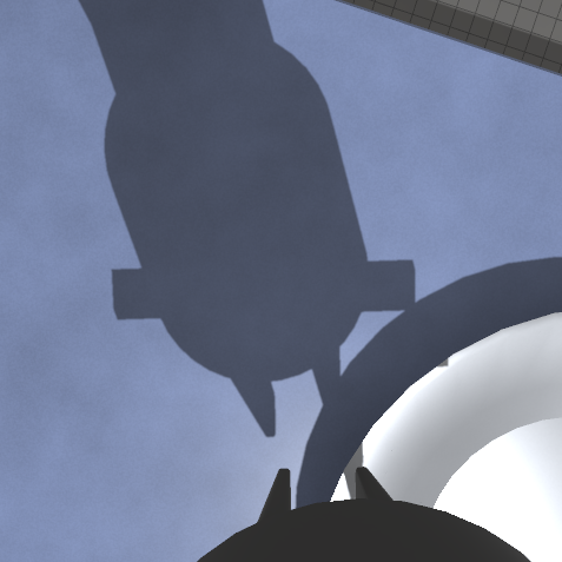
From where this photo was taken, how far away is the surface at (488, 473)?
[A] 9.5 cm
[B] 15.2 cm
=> [B]
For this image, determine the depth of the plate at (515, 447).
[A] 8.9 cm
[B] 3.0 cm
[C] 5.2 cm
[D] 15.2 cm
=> [D]
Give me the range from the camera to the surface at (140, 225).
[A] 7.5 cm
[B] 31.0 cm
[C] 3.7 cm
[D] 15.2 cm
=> [D]
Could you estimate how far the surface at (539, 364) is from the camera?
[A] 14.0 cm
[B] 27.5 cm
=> [A]
